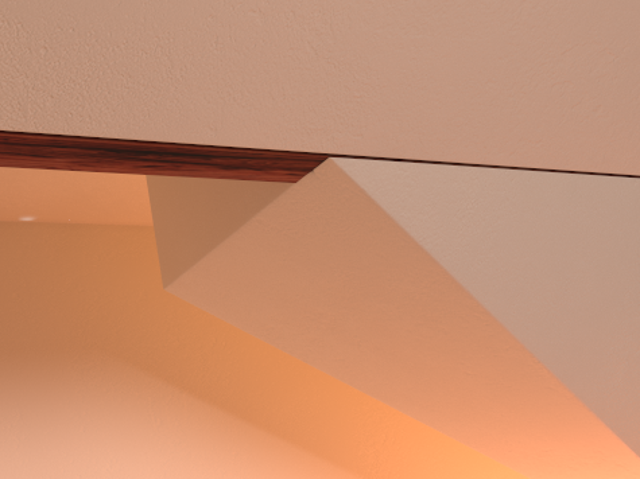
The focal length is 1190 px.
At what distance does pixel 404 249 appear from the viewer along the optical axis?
223 cm

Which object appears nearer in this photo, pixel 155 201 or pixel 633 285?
pixel 633 285

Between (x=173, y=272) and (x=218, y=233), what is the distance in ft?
0.84

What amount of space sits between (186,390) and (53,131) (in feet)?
5.00

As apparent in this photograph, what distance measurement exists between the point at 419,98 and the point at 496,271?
16.7 inches

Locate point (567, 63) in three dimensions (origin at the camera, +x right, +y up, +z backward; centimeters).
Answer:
(44, 31, -213)

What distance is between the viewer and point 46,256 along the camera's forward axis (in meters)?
3.20

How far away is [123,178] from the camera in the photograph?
9.92 ft

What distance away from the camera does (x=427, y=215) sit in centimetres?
219

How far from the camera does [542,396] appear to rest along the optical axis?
256cm

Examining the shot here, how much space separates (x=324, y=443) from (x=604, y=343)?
1111 millimetres

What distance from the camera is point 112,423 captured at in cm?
311

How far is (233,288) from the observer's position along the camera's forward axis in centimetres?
259

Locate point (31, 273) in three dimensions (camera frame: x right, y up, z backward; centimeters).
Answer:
(-75, -9, -316)

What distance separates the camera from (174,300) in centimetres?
333

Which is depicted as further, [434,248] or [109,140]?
[434,248]

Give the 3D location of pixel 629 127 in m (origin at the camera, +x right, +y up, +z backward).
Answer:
(0.59, 0.21, -2.30)

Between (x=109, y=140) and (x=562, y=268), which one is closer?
(x=109, y=140)

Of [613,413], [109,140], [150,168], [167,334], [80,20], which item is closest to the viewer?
[80,20]

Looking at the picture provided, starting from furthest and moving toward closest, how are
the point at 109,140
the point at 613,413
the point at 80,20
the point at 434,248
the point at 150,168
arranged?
the point at 613,413
the point at 434,248
the point at 150,168
the point at 109,140
the point at 80,20

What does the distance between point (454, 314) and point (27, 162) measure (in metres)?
0.90

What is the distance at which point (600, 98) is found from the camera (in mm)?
2219

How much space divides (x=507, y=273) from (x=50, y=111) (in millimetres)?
953
